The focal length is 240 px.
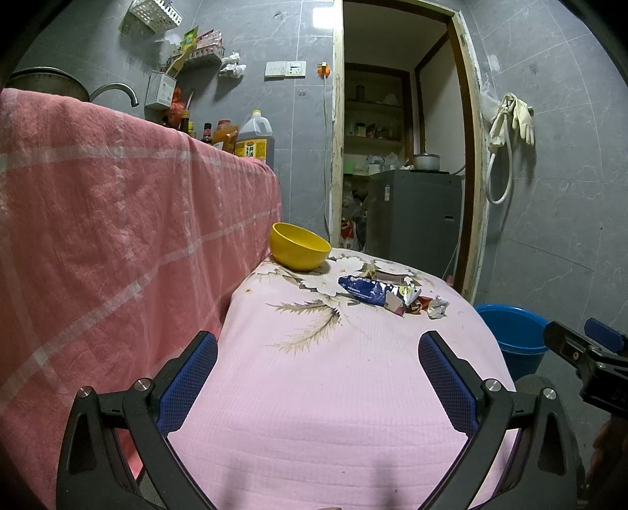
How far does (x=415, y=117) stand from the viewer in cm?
180.3

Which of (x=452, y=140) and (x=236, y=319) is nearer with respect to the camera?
(x=236, y=319)

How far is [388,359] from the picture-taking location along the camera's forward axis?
0.252 metres

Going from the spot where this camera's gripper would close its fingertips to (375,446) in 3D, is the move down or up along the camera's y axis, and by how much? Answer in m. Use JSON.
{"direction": "down", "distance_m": 0.107}

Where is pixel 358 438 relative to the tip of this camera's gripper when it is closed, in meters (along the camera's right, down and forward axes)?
(0.034, 0.103, 0.022)

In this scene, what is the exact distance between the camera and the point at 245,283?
1.333 ft

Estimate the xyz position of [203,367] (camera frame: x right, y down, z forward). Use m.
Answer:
(-0.050, 0.046, 0.092)

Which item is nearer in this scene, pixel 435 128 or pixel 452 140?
pixel 452 140

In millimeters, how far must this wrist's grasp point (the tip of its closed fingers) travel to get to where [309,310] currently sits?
220

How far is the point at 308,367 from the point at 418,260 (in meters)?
1.307

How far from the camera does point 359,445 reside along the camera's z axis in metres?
0.147

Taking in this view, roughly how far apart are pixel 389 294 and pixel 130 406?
0.382 metres

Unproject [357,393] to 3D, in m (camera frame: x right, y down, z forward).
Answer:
(0.040, 0.121, 0.202)

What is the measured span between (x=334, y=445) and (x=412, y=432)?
66 millimetres

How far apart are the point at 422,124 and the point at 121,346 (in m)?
2.361

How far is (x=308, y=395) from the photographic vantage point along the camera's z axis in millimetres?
199

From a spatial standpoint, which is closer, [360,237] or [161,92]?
[161,92]

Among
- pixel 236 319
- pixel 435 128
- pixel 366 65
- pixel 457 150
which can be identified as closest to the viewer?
pixel 236 319

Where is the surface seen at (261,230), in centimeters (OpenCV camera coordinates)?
(-13.1, -8.5, 58.4)

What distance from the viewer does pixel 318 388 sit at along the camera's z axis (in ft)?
0.680

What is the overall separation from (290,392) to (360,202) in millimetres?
1763

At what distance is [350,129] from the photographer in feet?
6.500

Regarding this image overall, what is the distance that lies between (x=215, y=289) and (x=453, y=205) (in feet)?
4.739

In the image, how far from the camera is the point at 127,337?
0.140 metres

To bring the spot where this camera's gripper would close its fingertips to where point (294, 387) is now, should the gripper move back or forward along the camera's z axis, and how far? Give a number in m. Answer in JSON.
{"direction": "forward", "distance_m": 0.078}

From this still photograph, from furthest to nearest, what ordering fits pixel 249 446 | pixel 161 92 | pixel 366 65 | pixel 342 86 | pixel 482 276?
pixel 366 65 → pixel 482 276 → pixel 342 86 → pixel 161 92 → pixel 249 446

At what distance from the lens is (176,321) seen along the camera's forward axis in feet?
0.756
